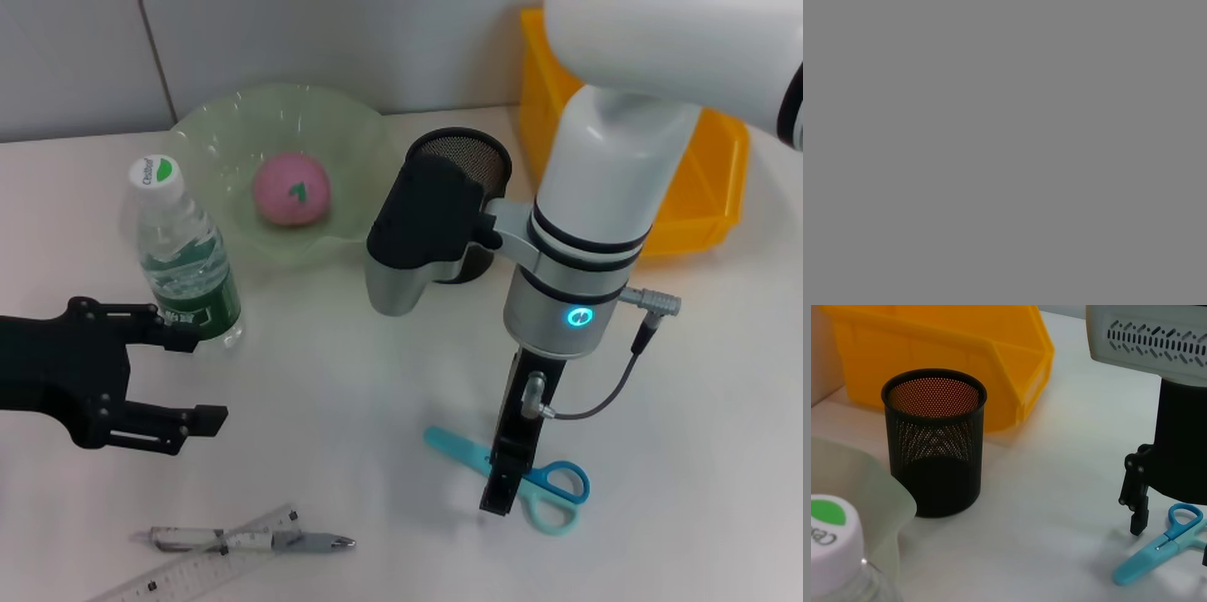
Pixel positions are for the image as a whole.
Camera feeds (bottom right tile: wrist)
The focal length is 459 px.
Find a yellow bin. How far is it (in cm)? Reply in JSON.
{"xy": [933, 343], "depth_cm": 45.2}
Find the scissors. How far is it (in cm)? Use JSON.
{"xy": [1160, 545], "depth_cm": 39.4}
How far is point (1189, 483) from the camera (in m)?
0.332
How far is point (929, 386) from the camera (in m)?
0.411
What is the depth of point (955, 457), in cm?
37.3
